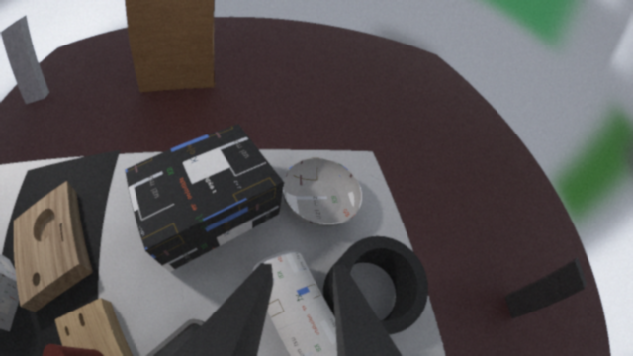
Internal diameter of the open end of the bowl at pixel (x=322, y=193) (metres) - 0.099 m
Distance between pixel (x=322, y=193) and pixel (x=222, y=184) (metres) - 0.142 m
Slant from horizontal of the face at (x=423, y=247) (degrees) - 0°
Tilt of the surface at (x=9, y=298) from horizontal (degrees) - 90°
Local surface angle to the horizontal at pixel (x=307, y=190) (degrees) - 0°
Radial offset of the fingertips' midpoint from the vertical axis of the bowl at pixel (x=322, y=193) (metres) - 0.135 m
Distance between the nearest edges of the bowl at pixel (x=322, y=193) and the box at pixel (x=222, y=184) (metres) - 0.007 m
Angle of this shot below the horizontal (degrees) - 50°
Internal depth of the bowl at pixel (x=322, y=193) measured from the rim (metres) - 0.024 m
